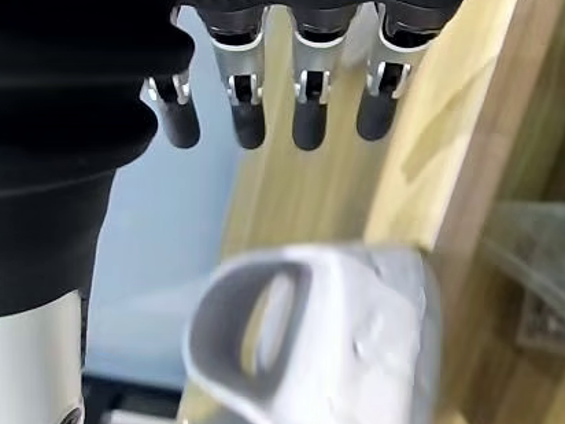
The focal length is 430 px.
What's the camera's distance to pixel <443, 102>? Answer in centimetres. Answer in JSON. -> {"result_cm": 18.0}
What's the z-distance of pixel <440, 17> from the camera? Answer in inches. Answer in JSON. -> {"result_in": 3.7}
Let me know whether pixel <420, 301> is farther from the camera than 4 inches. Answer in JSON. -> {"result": true}
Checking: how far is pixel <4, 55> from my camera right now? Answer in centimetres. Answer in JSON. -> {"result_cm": 4.9}
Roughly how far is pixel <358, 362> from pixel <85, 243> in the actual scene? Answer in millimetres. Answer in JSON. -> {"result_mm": 107}
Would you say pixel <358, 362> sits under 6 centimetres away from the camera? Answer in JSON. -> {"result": false}
